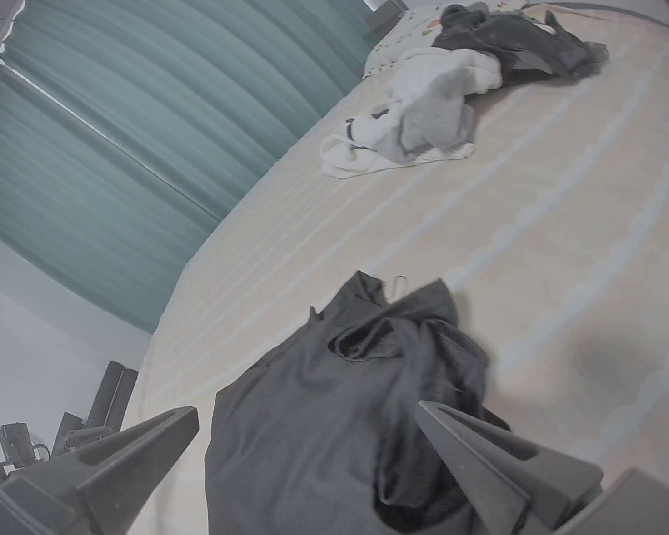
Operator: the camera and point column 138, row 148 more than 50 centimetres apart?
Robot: Yes.
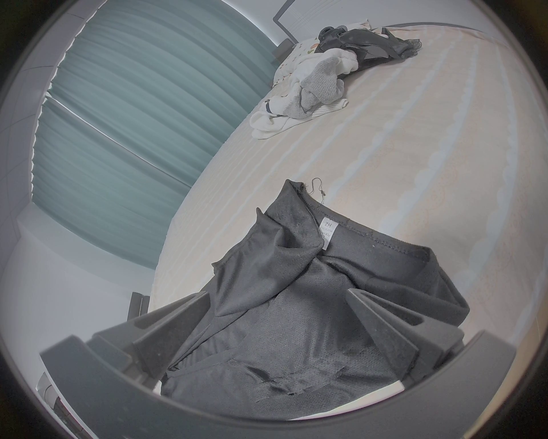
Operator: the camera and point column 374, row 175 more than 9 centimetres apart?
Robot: Yes.
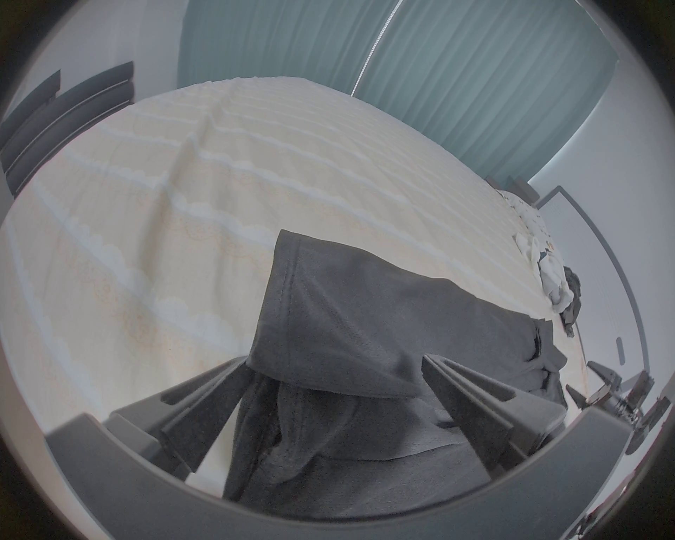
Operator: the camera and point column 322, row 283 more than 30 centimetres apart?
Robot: No.
